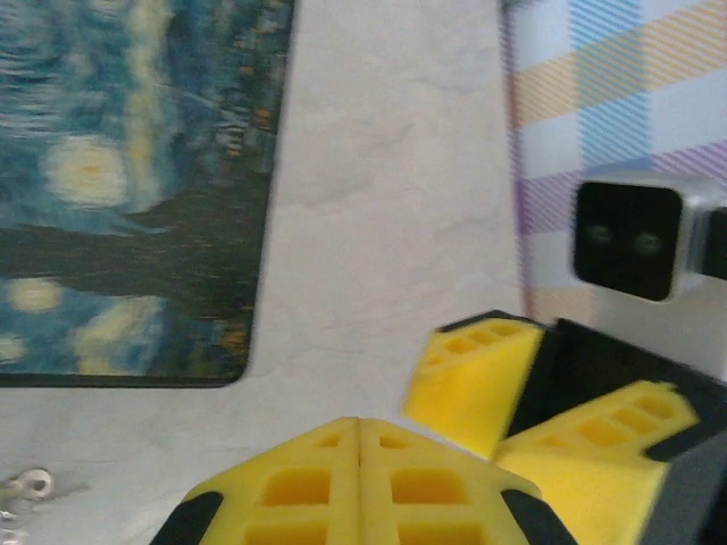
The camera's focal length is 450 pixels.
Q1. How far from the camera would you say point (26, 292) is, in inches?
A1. Maybe 6.5 inches.

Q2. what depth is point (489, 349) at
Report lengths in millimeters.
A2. Depth: 158 millimeters.

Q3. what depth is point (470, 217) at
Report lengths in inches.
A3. I'd say 22.2 inches.

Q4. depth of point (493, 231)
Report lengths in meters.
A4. About 0.604 meters from the camera.

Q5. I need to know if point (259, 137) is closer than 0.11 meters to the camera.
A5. No

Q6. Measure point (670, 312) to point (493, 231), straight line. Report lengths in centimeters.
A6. It's about 45.4 centimeters.

